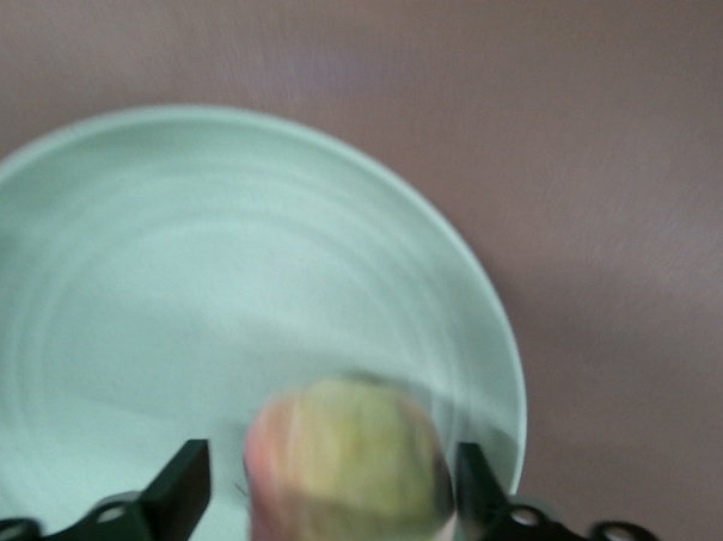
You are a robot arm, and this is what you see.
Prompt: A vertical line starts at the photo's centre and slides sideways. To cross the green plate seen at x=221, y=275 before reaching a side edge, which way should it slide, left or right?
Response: left

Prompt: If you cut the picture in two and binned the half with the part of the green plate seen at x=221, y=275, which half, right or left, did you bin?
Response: left

